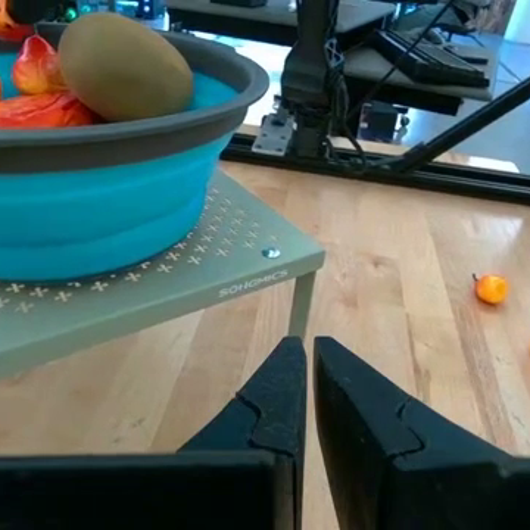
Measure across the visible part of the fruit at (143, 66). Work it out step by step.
Actual size ≈ 6.4 cm
Edges: (62, 66), (189, 66)
Size in the image = 189 - 62 = 127 px
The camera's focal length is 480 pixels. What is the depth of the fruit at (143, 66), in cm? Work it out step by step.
Distance = focal length × actual size / size in the image = 480 × 6.4 / 127 = 24.2 cm
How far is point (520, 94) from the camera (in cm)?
62.2
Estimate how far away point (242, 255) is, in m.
0.24
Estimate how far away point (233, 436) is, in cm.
6.3
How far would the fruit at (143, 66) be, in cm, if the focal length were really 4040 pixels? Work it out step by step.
Distance = focal length × actual size / size in the image = 4040 × 6.4 / 127 = 203.6 cm
